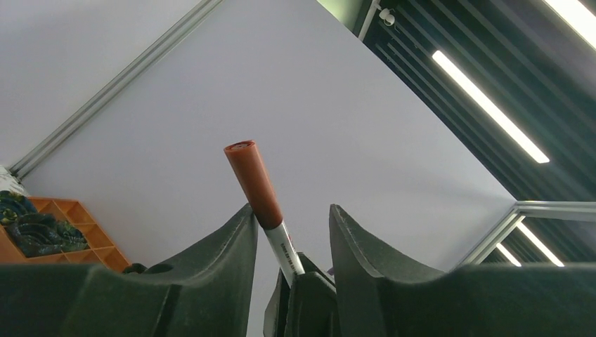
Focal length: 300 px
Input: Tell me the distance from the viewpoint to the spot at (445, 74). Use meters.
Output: around 2.506 meters
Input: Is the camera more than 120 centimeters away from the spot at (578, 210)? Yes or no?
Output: no
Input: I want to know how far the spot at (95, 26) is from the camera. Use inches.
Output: around 27.0 inches
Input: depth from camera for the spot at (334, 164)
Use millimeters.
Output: around 850 millimeters
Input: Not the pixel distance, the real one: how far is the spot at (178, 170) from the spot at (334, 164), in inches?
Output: around 17.3 inches
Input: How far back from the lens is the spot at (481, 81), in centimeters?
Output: around 224.9 centimeters
